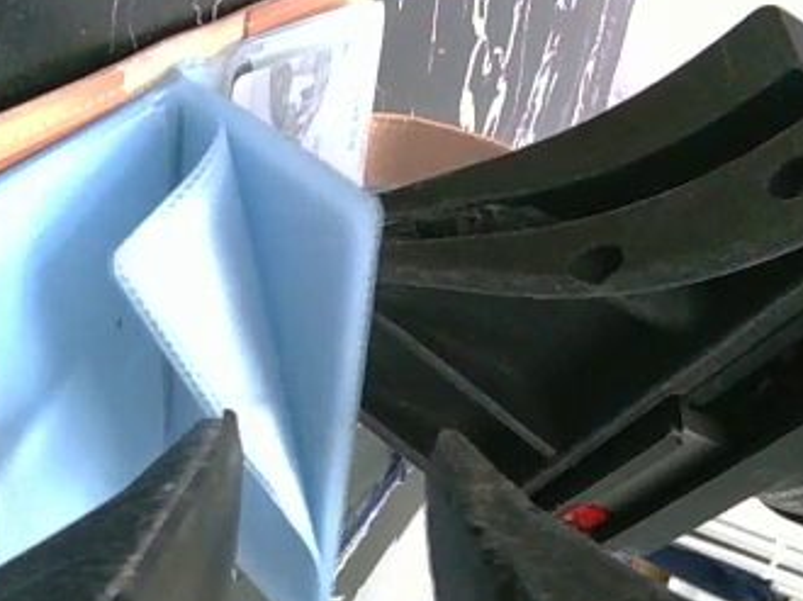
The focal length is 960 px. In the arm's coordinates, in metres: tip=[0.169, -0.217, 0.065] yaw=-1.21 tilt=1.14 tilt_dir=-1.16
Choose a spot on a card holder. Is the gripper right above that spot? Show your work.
Card holder: pixel (166, 273)
Spot straight below the gripper: (109, 359)
Error right in the image ≈ 0.004 m
Error up in the image ≈ 0.022 m
Image right, in the arm's axes = (cos(yaw), sin(yaw)) = (cos(-1.21), sin(-1.21)) = (0.353, -0.936)
Image up, in the arm's axes = (-sin(yaw), cos(yaw)) = (0.936, 0.353)
Move = error right × image right + error up × image up = 0.004 × (0.353, -0.936) + 0.022 × (0.936, 0.353) = (0.022, 0.004) m
Goal = tip + move = (0.169, -0.217) + (0.022, 0.004) = (0.191, -0.213) m
Length of the move = √(0.022² + 0.004²) = 0.022 m
Lined up (within 0.02 m)? 0.022 ≥ 0.02, so no
